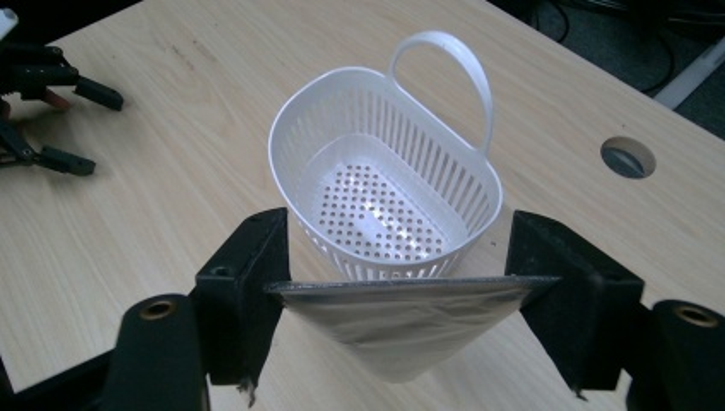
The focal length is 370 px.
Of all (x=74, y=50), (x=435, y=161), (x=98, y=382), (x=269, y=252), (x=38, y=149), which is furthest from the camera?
(x=74, y=50)

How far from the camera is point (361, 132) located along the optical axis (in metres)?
0.335

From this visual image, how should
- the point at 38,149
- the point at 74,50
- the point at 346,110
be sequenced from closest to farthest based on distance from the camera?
1. the point at 346,110
2. the point at 38,149
3. the point at 74,50

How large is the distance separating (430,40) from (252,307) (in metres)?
0.189

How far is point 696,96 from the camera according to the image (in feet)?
4.052

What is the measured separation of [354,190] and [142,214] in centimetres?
19.6

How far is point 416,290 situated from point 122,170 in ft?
1.267

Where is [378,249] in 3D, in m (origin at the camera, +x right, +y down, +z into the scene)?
(0.014, 0.037, 0.315)

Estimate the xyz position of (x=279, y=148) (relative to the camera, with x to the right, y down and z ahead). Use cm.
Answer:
(-5.7, -4.0, 25.9)

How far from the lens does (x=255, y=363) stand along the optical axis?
76 millimetres

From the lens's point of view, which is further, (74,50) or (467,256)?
(74,50)

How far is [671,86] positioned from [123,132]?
62.05 inches

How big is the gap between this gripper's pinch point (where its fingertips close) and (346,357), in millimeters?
198

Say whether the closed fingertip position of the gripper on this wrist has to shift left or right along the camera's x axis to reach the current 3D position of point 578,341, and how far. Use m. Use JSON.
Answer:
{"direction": "right", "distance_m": 0.033}

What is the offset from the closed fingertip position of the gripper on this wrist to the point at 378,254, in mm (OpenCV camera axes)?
(5, 35, 203)

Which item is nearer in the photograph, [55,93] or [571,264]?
[571,264]

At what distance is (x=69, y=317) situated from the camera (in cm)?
29.8

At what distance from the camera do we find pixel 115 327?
293 mm

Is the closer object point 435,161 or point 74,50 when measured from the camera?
point 435,161

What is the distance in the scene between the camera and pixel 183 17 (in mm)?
472

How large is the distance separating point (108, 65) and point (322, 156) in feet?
1.009

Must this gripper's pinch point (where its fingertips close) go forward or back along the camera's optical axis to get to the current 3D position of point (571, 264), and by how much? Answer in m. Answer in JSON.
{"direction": "back", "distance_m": 0.039}

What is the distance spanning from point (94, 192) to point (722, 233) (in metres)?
0.566

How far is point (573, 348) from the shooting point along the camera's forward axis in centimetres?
7.4

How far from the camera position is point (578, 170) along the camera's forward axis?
0.349 meters

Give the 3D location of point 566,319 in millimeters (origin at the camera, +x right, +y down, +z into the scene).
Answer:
(42, 23, 75)

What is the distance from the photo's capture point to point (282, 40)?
447 millimetres
